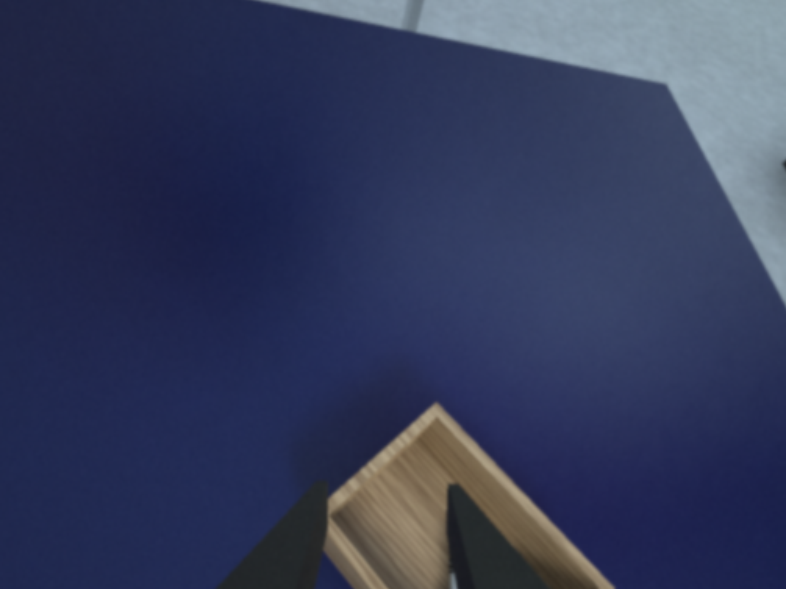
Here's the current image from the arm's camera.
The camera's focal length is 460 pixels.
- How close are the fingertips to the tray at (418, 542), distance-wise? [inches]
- approximately 5.2 in
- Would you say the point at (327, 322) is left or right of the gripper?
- left
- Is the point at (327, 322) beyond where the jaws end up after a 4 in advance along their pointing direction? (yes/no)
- yes
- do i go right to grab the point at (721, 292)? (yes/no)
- yes
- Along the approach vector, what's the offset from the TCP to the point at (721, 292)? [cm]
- approximately 28.2 cm
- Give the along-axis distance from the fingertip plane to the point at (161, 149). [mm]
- approximately 246 mm
